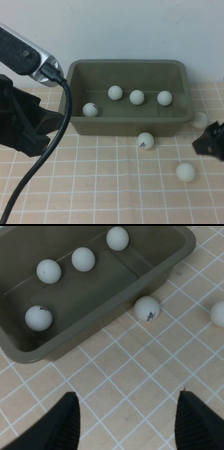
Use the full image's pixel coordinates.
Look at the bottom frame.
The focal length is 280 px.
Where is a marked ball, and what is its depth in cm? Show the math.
Position in the image: (147, 308)
Opposite edges: (135, 315), (158, 302)
Apparent size = √((158 − 135)² + (315 − 302)²) = 26 px
Real size ≈ 4.0 cm
Depth = focal length × real size ÷ apparent size = 280 × 4.0 ÷ 26 = 43.1 cm
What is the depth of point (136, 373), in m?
0.413
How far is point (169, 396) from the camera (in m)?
0.395
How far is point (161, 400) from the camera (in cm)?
39.3
